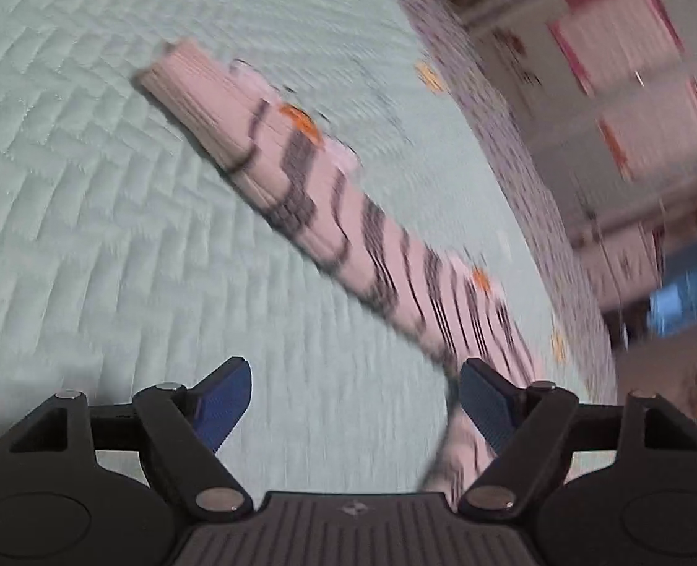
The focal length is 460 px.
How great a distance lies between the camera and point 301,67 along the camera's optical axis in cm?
40.2

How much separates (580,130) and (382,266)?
2.22 meters

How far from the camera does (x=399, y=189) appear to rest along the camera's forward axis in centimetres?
47.5

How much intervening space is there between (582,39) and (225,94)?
2315mm

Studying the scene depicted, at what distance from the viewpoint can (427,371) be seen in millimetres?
394

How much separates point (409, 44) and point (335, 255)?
60.6 centimetres

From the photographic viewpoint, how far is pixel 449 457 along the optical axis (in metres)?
0.35

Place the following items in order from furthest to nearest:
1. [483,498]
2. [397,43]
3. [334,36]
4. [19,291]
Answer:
1. [397,43]
2. [334,36]
3. [19,291]
4. [483,498]

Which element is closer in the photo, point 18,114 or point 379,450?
point 18,114

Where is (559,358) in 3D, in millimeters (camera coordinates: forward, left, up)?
(836, -414, -154)

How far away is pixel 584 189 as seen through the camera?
2.20 m

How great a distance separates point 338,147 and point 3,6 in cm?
30.0

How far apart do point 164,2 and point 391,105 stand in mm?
337

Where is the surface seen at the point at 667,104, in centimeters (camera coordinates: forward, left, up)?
(181.7, -164.2, 88.6)

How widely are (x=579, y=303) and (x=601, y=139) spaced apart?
1.30 metres

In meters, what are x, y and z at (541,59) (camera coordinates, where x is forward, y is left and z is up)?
(2.010, -0.994, 1.133)

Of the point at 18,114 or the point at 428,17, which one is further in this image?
the point at 428,17

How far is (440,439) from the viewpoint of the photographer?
0.37 metres

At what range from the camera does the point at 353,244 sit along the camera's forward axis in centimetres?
33.8

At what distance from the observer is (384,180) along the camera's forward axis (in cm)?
45.3

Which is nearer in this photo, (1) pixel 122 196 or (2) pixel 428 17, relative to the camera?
(1) pixel 122 196

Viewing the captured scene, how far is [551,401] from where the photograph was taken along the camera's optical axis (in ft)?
0.31

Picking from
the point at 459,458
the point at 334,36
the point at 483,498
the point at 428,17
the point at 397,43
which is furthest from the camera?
the point at 428,17
